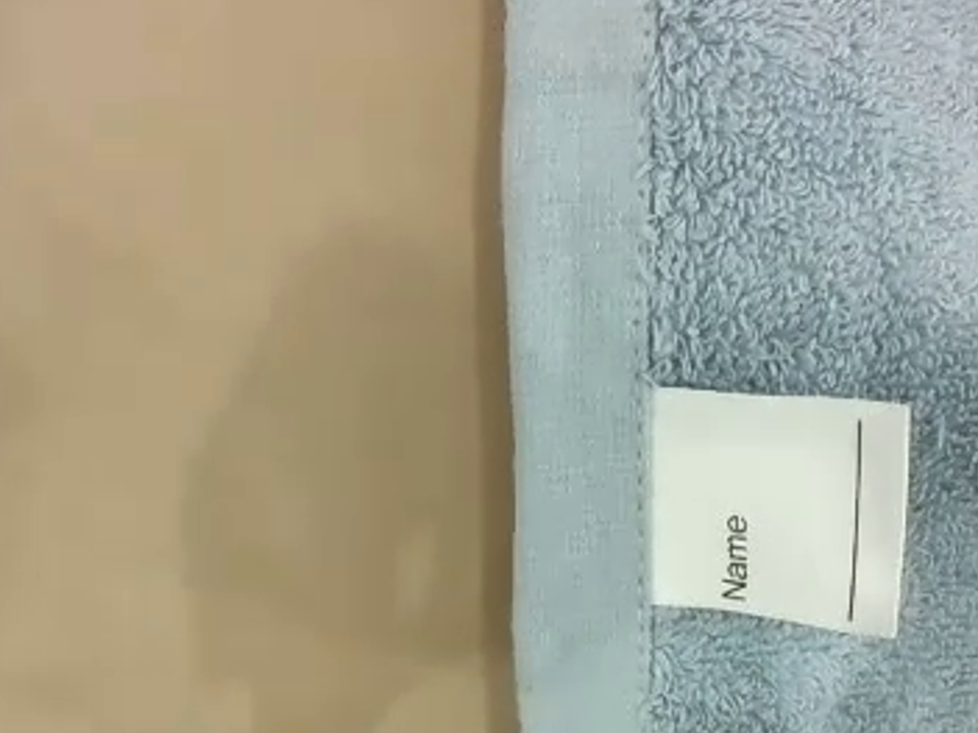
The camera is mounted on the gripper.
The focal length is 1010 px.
- Any idea how wide the white label is? (in cm) Just the number.
= 3.6
